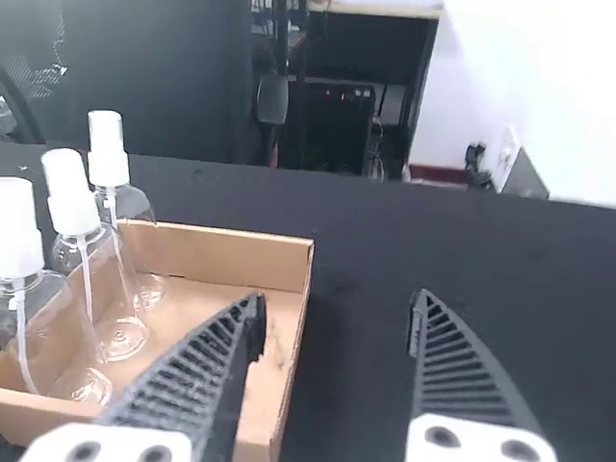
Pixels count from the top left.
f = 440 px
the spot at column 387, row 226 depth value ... 38.7 cm.
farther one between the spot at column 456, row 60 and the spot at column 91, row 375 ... The spot at column 456, row 60.
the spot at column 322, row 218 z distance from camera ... 39.7 cm.
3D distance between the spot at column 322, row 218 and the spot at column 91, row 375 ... 21.9 cm.
